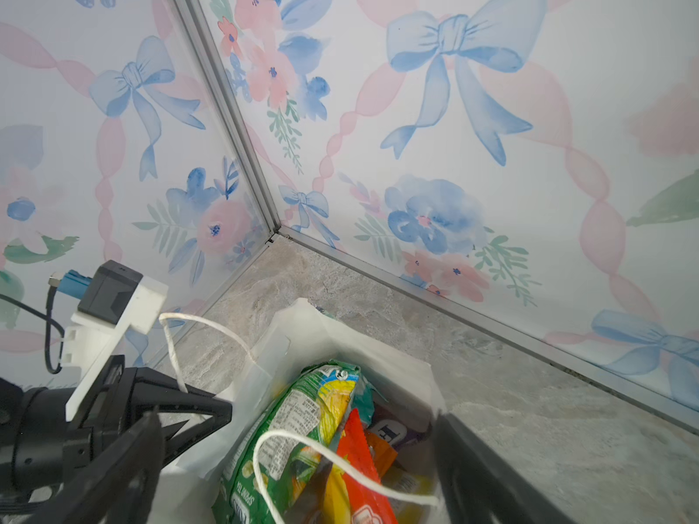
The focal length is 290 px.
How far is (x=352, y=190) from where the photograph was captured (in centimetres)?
53.1

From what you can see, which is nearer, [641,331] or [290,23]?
[290,23]

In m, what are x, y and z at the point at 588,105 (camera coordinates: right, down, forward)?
(0.206, -0.130, 0.302)

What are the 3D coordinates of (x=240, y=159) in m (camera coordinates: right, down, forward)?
(-0.241, -0.210, 0.608)

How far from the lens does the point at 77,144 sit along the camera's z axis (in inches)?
14.56

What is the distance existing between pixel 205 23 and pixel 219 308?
0.488 metres

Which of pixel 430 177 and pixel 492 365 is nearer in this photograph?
pixel 430 177

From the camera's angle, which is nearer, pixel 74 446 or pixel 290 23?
pixel 74 446

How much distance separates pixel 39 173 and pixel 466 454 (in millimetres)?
551

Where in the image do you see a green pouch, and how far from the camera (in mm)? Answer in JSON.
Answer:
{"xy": [301, 417], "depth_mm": 260}

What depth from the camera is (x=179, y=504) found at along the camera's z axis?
0.218 metres

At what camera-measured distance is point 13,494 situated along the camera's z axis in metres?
0.151

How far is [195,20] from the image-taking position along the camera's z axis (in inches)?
17.20

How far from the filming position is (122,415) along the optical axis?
16.9cm

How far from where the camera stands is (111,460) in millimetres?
57

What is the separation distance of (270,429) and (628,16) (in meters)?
0.413

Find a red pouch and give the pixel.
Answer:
(360,457)

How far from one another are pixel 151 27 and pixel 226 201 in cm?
30.6

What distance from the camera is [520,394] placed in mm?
454
